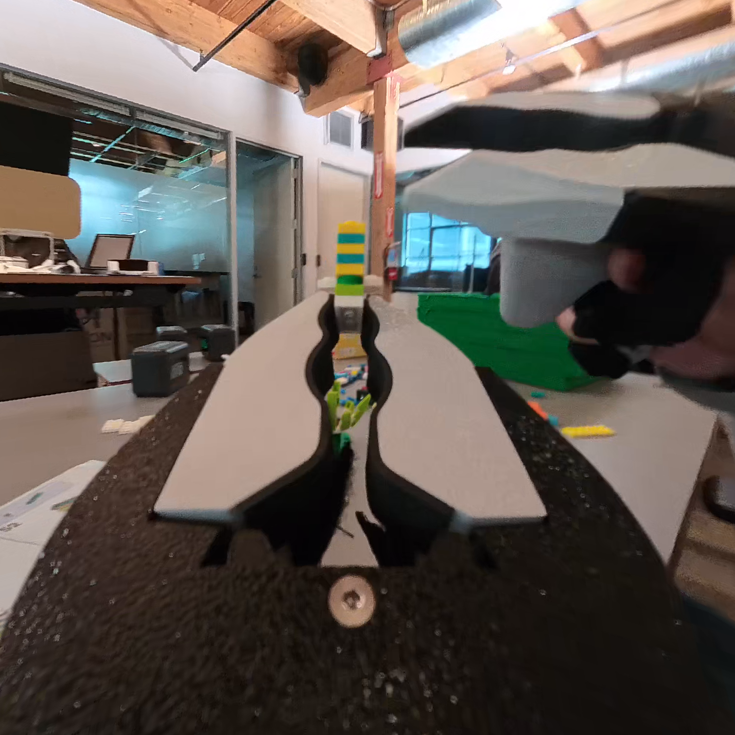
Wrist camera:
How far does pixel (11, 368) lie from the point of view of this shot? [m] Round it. Looks like 0.52 m.
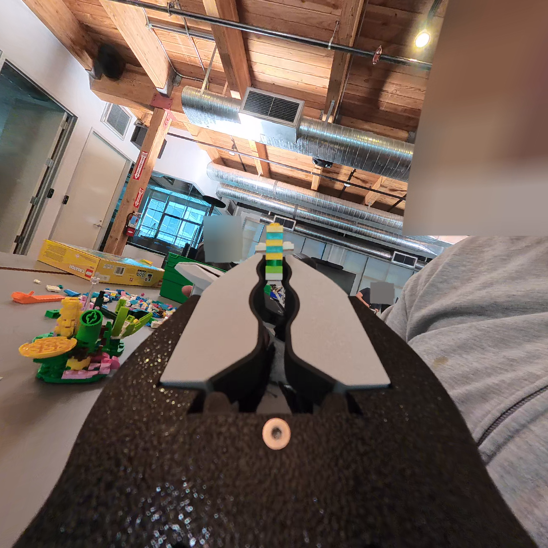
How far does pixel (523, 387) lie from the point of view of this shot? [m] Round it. Looks like 0.17 m.
